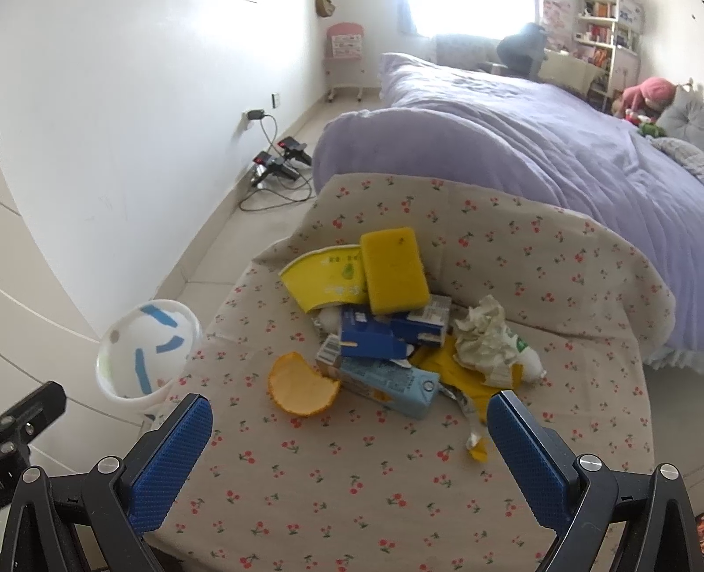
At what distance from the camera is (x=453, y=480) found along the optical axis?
0.773 ft

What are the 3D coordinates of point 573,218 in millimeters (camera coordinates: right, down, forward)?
(261, -90, 286)

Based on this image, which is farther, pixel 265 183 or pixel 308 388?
pixel 265 183

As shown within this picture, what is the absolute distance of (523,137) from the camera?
381 millimetres

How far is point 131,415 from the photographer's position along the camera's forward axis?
0.50 metres

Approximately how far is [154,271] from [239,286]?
1.637ft

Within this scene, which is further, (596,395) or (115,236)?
(115,236)

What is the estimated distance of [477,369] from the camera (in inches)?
11.22

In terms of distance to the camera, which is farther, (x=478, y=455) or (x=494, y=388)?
(x=494, y=388)

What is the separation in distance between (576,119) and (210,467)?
3.161ft

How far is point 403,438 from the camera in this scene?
27.0cm

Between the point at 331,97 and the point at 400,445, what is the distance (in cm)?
307.6

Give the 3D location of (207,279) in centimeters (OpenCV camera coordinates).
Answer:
(-46.0, -4.8, 89.2)

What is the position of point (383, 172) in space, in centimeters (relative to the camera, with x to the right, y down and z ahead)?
(3.5, -14.0, 33.0)

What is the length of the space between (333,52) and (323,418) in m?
3.10

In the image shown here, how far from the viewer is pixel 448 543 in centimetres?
19.3

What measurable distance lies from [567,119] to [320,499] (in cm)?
85.5

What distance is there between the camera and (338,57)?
225.3 centimetres

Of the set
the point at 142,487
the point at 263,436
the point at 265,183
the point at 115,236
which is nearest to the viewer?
the point at 142,487

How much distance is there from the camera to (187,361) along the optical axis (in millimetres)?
330

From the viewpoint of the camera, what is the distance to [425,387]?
0.25m

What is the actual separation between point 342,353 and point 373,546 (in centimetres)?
17.8

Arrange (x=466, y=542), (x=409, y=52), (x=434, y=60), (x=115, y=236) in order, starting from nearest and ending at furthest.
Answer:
(x=466, y=542)
(x=115, y=236)
(x=434, y=60)
(x=409, y=52)
